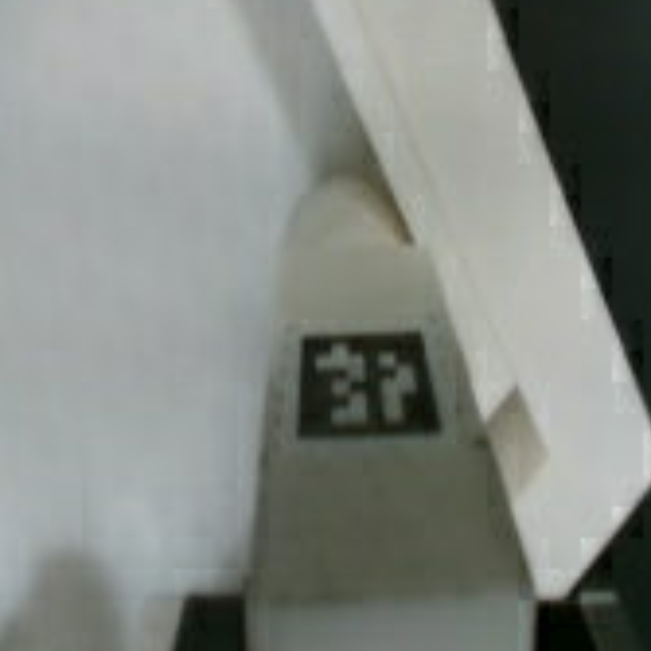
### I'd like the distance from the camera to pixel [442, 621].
6.4 cm

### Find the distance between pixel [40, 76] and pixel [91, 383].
4.3 cm

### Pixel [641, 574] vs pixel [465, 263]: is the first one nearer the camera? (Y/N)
N

